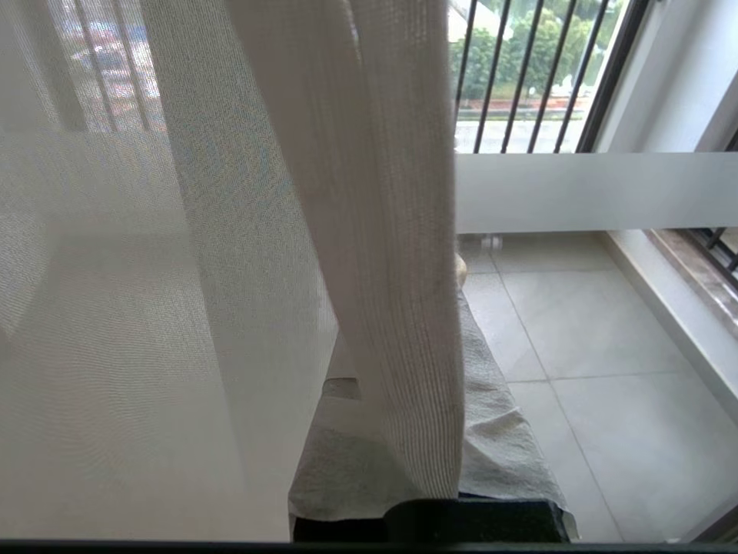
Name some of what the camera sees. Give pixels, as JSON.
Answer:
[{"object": "sheer curtain", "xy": [394, 322]}]

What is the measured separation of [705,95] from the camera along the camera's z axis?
5.420ft

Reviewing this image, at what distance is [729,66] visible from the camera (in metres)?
1.566

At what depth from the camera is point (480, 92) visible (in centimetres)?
183.0

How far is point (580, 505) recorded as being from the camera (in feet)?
4.682

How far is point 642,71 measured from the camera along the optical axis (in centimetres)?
179.3

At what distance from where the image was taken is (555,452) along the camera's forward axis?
1.514 meters

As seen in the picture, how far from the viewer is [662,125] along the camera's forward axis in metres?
1.827
